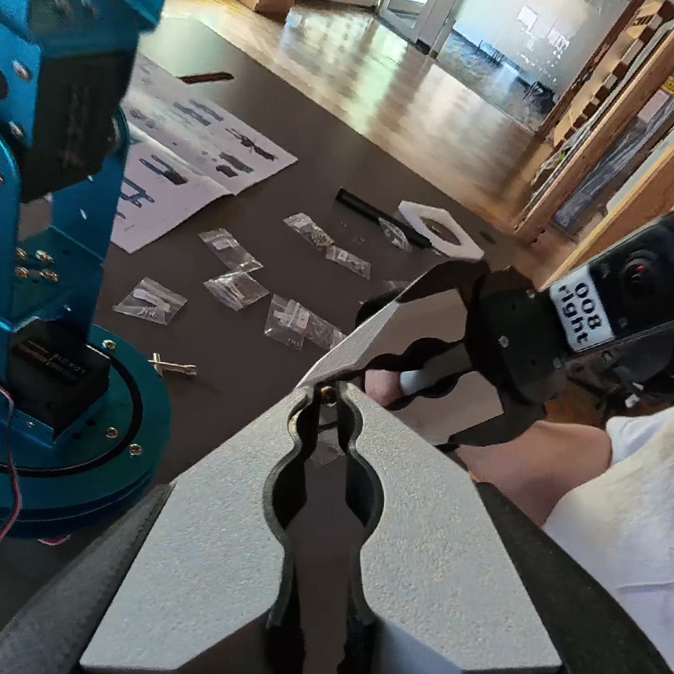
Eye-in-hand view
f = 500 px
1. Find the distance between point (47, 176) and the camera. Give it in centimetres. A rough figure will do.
Approx. 16 centimetres.
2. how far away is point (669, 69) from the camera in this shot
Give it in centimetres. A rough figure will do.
Approx. 426 centimetres.
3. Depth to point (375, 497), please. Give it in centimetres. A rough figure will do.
Approx. 9 centimetres.
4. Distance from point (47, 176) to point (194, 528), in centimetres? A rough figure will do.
Approx. 13 centimetres.
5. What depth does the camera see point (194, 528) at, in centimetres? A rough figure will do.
Approx. 8 centimetres.
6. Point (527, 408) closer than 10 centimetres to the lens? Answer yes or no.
No.
